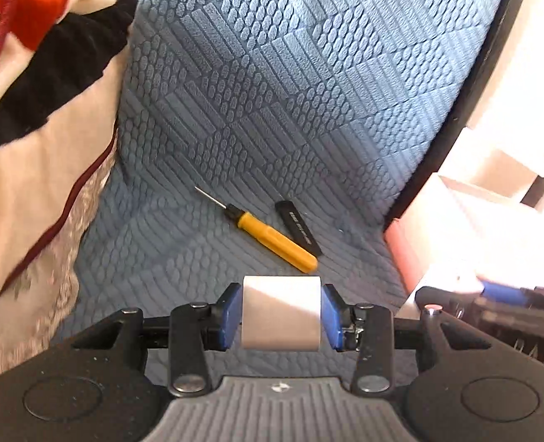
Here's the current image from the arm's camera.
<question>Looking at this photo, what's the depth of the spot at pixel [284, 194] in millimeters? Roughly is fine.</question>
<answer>Around 380 mm.</answer>
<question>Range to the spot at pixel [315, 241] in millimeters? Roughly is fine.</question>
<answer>Around 351 mm.</answer>
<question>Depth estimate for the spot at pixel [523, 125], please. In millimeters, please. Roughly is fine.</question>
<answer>Around 327 mm.</answer>
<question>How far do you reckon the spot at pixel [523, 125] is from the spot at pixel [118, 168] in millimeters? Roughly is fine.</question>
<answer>Around 534 mm.</answer>
